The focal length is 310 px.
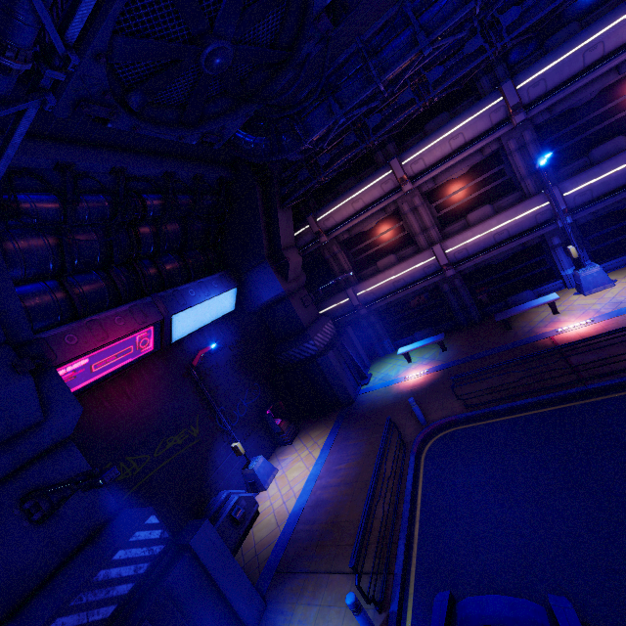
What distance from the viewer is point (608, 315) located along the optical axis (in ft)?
37.0

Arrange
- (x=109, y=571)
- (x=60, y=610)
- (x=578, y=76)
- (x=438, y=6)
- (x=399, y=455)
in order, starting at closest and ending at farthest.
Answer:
1. (x=60, y=610)
2. (x=109, y=571)
3. (x=438, y=6)
4. (x=399, y=455)
5. (x=578, y=76)

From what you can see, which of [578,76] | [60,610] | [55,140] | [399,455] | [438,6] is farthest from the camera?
[578,76]

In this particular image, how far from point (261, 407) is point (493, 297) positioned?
43.5 feet

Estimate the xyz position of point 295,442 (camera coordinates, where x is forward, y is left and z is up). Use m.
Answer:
(14.85, 0.81, -6.15)

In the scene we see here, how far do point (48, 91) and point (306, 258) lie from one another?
649 inches

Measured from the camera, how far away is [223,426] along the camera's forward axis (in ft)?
44.1

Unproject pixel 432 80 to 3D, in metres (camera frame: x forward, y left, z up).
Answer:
(11.42, -4.37, 8.48)

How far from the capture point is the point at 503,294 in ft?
53.2

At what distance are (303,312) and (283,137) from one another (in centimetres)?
883

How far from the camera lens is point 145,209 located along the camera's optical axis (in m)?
10.8

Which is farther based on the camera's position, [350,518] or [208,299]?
[208,299]

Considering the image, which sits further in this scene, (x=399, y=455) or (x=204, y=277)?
(x=204, y=277)

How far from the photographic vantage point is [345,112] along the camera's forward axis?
9.05m

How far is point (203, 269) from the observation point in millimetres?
15148

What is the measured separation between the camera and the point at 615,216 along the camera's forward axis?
13594 millimetres

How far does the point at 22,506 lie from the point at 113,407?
486 centimetres

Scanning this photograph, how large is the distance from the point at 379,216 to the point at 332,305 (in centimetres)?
562

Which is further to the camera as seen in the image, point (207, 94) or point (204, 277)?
point (204, 277)

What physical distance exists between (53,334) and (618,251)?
2180cm

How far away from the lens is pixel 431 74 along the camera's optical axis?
11375 millimetres

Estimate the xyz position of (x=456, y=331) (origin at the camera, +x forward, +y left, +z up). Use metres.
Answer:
(16.95, -7.76, -0.98)

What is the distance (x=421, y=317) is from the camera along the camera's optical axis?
18.1 metres
